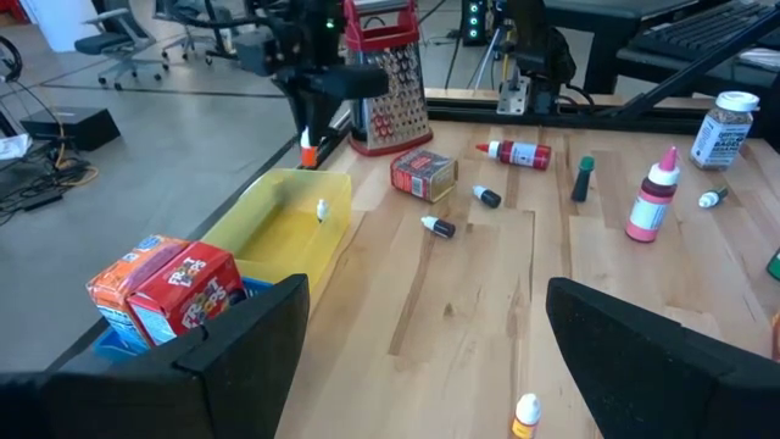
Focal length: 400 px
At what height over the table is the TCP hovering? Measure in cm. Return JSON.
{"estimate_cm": 23.4}

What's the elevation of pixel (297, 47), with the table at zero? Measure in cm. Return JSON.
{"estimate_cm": 20.2}

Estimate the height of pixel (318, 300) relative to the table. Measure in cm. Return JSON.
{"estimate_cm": 0.0}

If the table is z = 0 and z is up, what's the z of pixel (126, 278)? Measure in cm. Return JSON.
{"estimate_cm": 12.0}

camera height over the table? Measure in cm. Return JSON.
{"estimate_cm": 32.4}

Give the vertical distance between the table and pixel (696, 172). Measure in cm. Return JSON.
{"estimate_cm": 0.0}

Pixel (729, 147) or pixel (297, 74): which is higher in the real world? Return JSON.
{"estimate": "pixel (297, 74)"}

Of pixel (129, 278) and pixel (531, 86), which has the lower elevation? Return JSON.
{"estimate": "pixel (531, 86)"}

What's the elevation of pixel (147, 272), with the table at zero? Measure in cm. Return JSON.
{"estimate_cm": 12.0}

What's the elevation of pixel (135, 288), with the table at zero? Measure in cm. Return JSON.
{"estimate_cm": 12.1}

